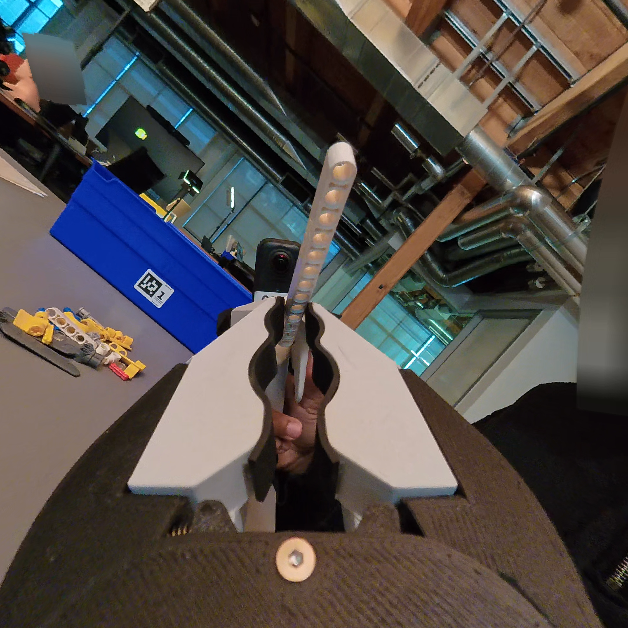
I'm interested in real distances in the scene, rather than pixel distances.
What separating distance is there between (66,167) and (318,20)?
6.833ft

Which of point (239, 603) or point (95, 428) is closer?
point (239, 603)

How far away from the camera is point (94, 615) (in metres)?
0.040

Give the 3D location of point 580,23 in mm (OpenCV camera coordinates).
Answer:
(1695, -1833, 2337)

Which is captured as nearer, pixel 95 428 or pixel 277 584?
pixel 277 584

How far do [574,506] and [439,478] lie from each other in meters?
0.253

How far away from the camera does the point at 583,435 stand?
0.275 m

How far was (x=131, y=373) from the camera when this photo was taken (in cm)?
24.4

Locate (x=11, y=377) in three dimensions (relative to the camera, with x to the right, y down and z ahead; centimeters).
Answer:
(-15.3, 3.3, 15.9)

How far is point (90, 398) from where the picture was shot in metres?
0.191

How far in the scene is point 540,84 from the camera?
2.753 metres

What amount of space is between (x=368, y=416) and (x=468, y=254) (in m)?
4.104

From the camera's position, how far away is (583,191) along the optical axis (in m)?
3.101

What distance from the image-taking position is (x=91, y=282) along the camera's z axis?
1.183ft

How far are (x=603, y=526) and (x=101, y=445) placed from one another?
0.972 ft

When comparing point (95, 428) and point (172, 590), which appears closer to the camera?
point (172, 590)

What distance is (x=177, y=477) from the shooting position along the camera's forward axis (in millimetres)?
62

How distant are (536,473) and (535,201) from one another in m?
2.601

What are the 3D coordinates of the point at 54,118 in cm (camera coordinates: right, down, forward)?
(-262.1, -192.0, 336.0)

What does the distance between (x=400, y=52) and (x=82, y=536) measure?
3.075 meters

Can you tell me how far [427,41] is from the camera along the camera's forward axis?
118.21 inches
